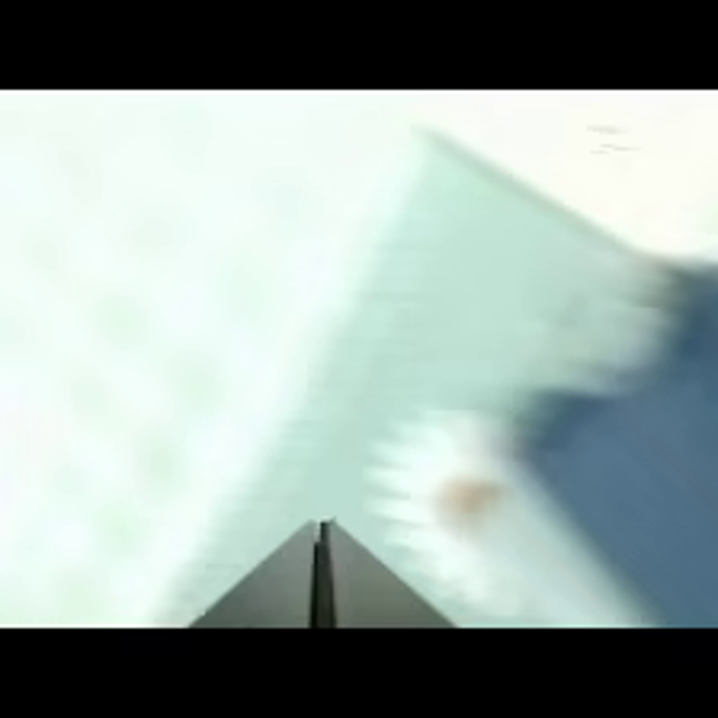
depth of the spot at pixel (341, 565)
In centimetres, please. The spot at pixel (341, 565) sits about 16.1 cm away.
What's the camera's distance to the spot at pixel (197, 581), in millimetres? 568 mm.
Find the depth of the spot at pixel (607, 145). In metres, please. Close to 0.411 m.
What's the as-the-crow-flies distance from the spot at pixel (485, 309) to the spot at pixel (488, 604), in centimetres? roughly 18.2 cm
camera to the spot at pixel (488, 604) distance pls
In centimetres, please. Estimated at 45.5 cm.
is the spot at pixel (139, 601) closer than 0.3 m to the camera No
